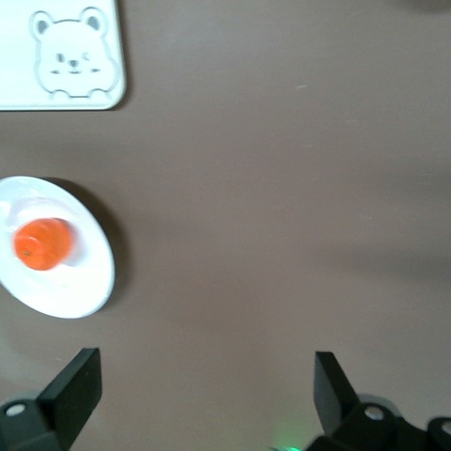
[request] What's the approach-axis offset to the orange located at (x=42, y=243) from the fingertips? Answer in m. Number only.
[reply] 0.328
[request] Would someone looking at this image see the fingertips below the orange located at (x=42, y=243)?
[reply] yes
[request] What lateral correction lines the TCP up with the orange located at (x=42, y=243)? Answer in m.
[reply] left: 0.245
